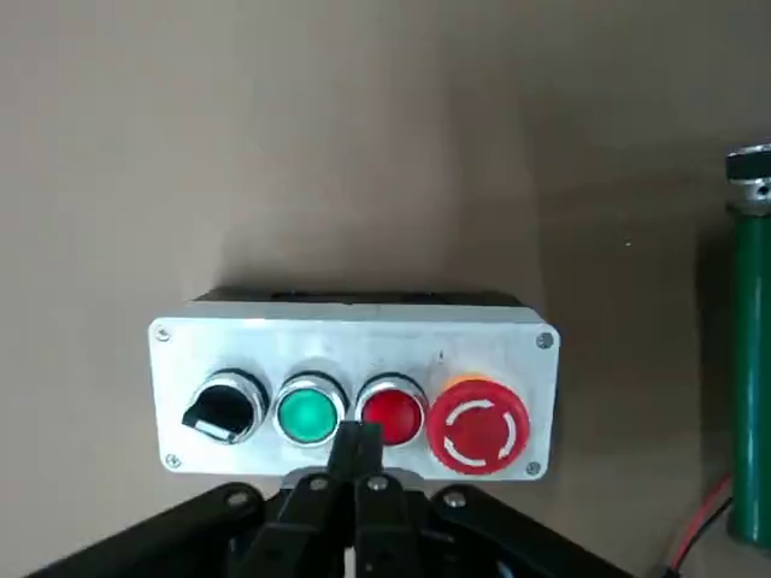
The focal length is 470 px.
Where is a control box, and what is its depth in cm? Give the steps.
Position in the image: (258, 373)
Opposite edges: (154, 382), (555, 388)
Span in pixels = √((555 − 154)² + (388 − 382)²) = 401 px
Physical span ≈ 16.7 cm
Distance = focal length × physical span / span in pixels = 470 × 16.7 / 401 = 19.6 cm
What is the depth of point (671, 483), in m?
0.274
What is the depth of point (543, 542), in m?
0.088
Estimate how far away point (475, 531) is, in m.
0.093
